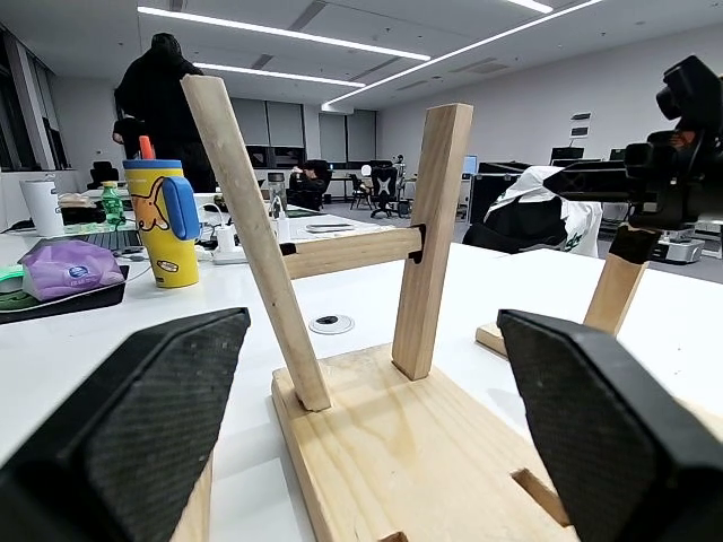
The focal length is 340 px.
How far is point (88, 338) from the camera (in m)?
0.426
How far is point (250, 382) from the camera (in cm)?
32.6
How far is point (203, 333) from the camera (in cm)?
7.3
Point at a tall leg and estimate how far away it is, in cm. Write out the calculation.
Location: (447, 124)
Endpoints: (406, 376), (451, 105)
Apparent span = √((451 - 406)² + (376 - 105)²) = 275 px
True span ≈ 20.5 cm
Distance = focal length · true span / apparent span = 340 · 20.5 / 275 = 25.3 cm
